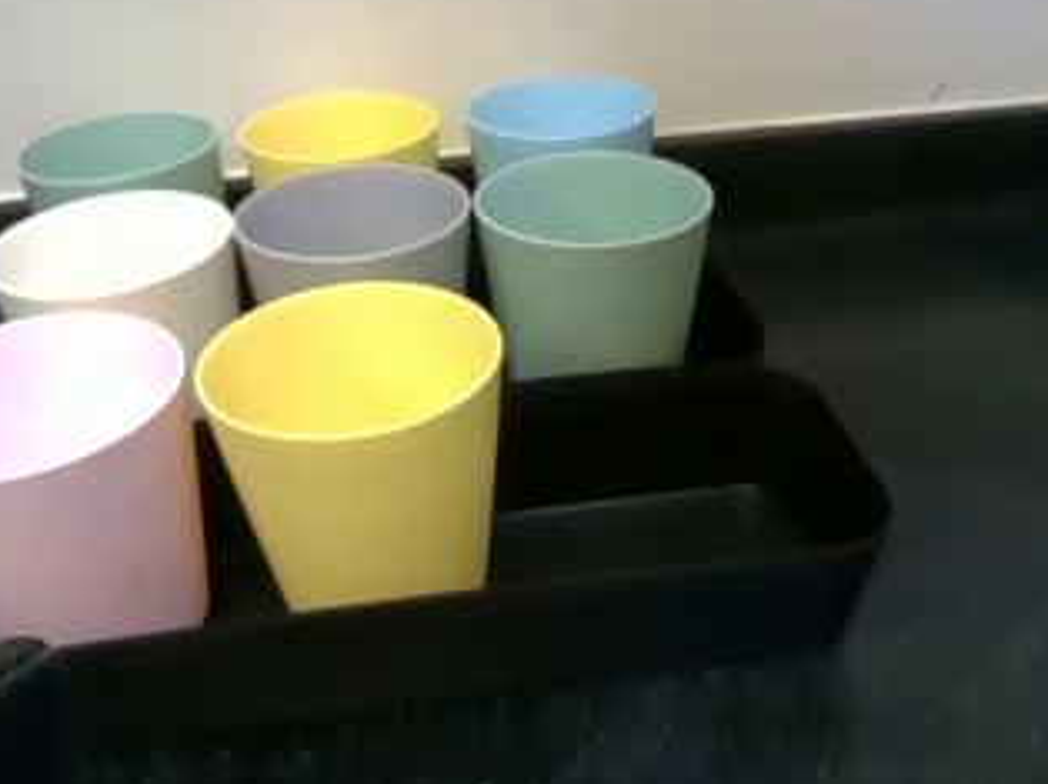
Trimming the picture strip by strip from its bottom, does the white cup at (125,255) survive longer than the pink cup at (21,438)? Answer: Yes.
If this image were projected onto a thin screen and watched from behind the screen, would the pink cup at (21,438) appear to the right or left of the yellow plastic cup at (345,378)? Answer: Right.
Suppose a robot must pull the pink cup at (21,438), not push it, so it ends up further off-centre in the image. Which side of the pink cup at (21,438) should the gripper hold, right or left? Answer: Left.
